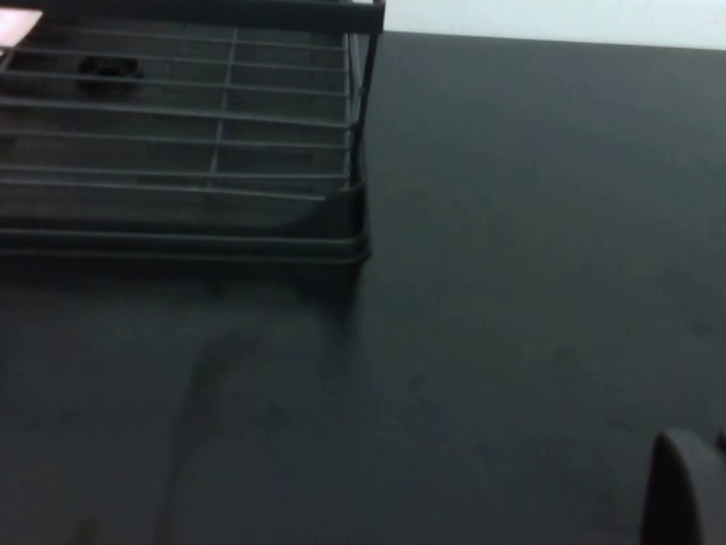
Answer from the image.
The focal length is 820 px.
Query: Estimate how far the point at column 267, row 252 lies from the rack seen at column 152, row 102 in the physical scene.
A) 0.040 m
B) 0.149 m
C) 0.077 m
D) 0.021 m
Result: B) 0.149 m
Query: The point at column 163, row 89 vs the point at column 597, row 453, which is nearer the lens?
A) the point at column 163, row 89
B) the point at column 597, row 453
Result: B) the point at column 597, row 453
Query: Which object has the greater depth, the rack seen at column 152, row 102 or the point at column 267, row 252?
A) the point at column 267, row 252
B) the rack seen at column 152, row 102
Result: B) the rack seen at column 152, row 102
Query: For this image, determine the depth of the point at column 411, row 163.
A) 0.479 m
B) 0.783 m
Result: A) 0.479 m
